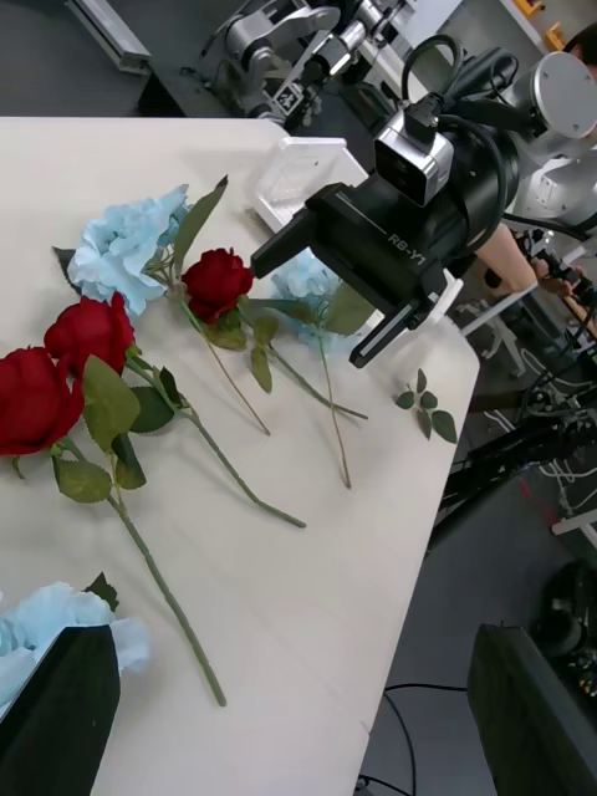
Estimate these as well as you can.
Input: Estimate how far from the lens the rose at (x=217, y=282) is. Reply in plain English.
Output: Approximately 546 mm.
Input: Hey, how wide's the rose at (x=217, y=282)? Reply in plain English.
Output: Roughly 81 mm.
